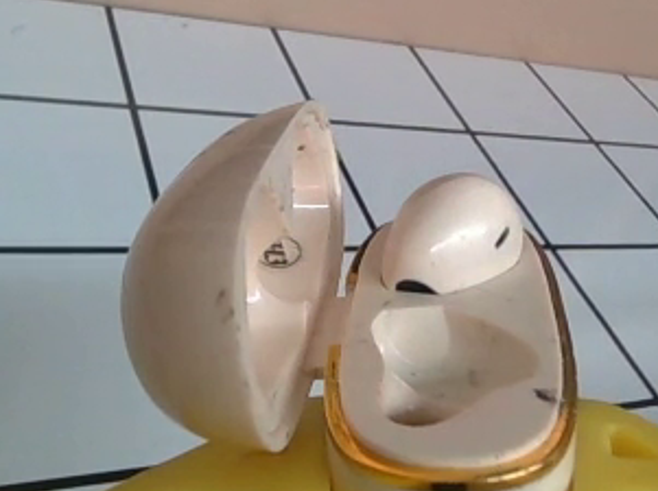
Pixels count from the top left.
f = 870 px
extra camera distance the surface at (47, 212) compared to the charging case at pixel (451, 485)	29 centimetres.
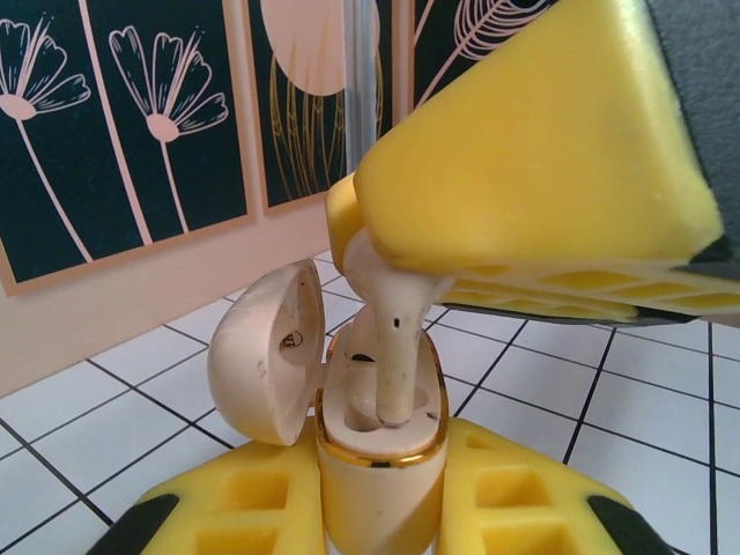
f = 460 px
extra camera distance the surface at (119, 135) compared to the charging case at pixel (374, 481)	45 centimetres.
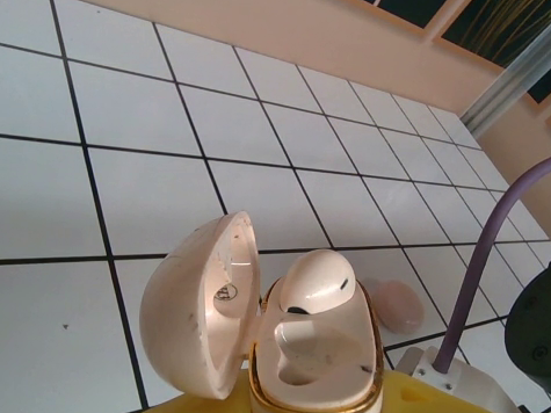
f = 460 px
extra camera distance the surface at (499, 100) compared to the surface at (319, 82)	21 centimetres.
